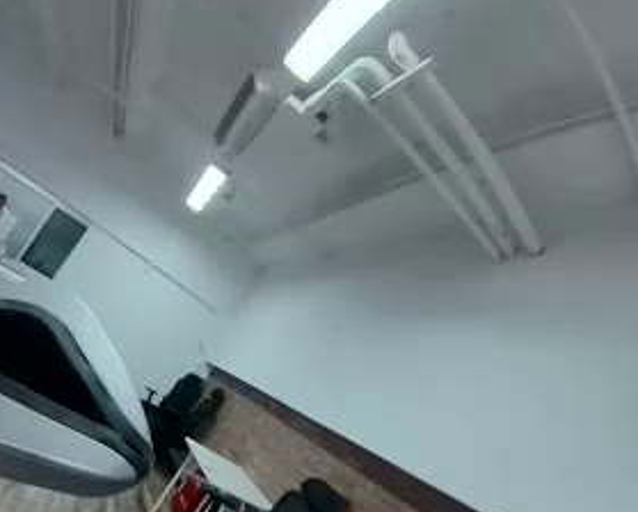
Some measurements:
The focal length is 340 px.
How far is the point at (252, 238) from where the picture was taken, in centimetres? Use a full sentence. The range from the camera to the point at (252, 238) is 325.8 centimetres.
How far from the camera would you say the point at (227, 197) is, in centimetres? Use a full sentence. In camera coordinates, the point at (227, 197) has a depth of 321.9 centimetres.
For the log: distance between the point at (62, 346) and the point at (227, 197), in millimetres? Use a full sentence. As the crow flies, the point at (62, 346) to the point at (227, 197) is 3259 millimetres.
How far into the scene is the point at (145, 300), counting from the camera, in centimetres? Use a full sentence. The point at (145, 300) sits 277.0 centimetres from the camera.
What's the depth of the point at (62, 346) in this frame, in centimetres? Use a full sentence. Measured from the camera, the point at (62, 346) is 9.8 centimetres away.
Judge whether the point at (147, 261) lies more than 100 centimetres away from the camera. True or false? True.
